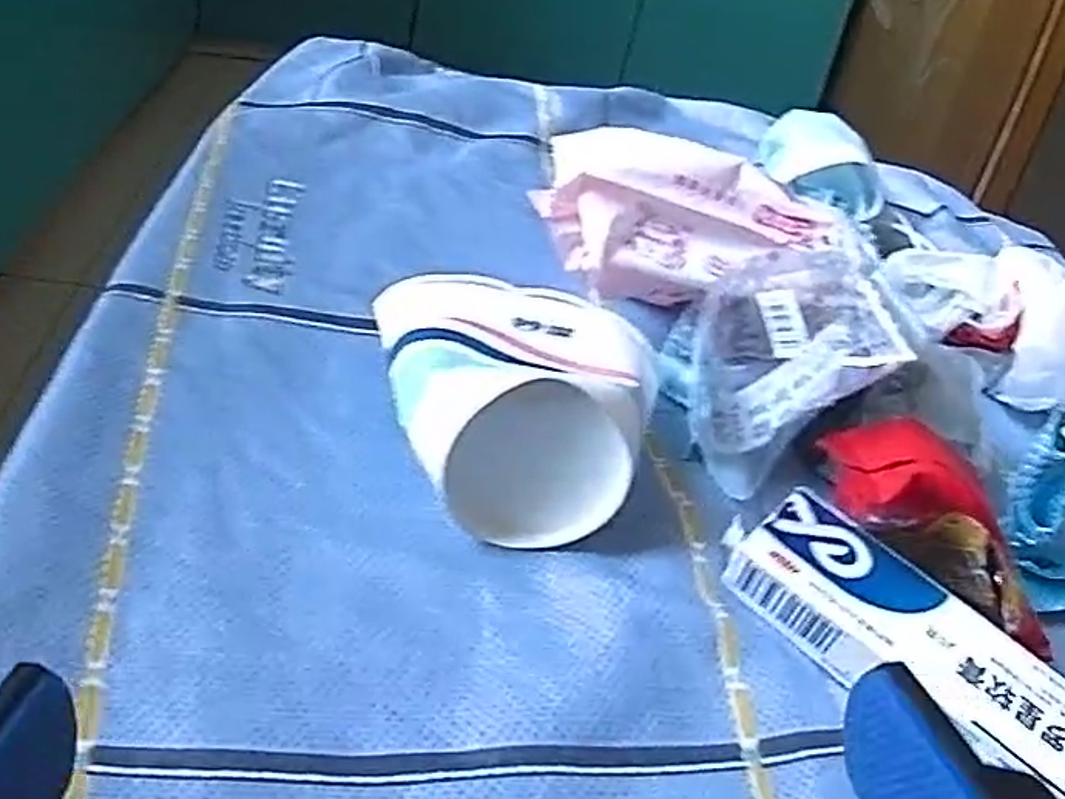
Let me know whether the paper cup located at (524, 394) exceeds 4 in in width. no
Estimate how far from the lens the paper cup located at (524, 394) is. ~0.229 m
